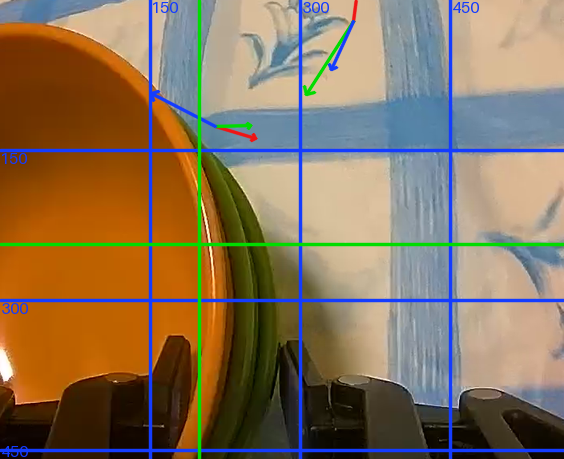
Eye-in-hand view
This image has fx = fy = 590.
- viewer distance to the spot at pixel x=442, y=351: 206 millimetres
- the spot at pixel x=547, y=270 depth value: 204 millimetres
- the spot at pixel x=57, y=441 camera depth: 73 millimetres
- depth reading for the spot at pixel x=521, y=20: 240 millimetres
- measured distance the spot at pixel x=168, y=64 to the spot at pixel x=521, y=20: 171 millimetres
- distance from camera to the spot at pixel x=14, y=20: 344 millimetres
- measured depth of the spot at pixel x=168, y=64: 287 millimetres
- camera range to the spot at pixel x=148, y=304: 170 millimetres
